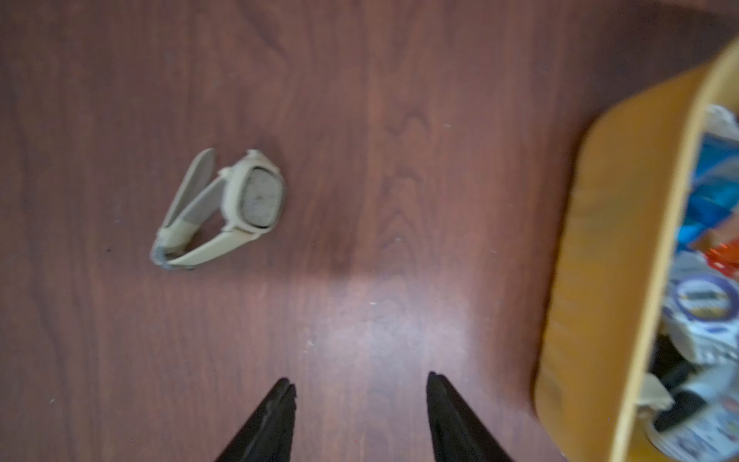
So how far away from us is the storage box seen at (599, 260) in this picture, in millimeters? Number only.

137

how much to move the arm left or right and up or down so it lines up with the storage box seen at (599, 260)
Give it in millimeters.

right: 124 and up: 15

